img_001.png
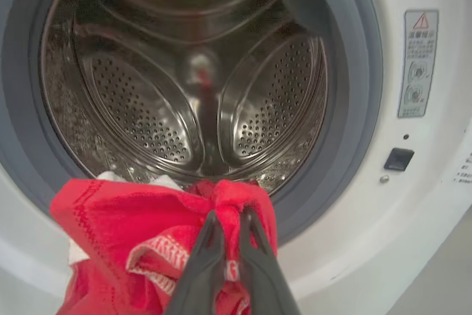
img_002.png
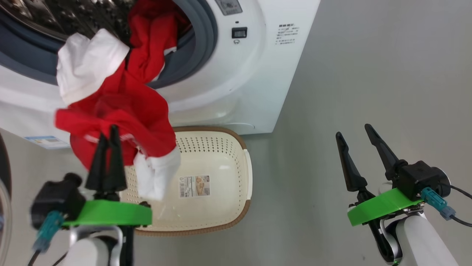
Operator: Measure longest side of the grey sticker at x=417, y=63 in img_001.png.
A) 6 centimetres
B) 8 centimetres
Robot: B
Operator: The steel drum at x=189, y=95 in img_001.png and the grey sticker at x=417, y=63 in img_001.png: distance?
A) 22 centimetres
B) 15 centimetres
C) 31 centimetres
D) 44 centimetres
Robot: D
